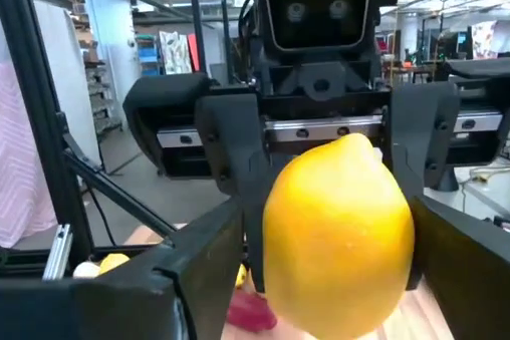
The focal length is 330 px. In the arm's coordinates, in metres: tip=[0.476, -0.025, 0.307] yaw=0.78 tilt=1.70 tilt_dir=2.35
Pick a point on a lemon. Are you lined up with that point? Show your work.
Lemon: pixel (338, 234)
Where the gripper would land, going straight down: (322, 213)
Error right in the picture: about 0.004 m
Error up in the picture: about -0.013 m
Picture right, in the arm's axes = (cos(yaw), sin(yaw)) = (cos(0.78), sin(0.78)) = (0.711, 0.703)
Picture up, in the arm's axes = (-sin(yaw), cos(yaw)) = (-0.703, 0.711)
Move = error right * picture right + error up * picture up = 0.004 * (0.711, 0.703) + (-0.013) * (-0.703, 0.711) = (0.012, -0.006) m
Target = tip + move = (0.476, -0.025) + (0.012, -0.006) = (0.488, -0.031) m
Distance to move = sqrt(0.012^2 + (-0.006)^2) = 0.013 m
Lined up (within 0.02 m)? 0.013 < 0.02, so yes
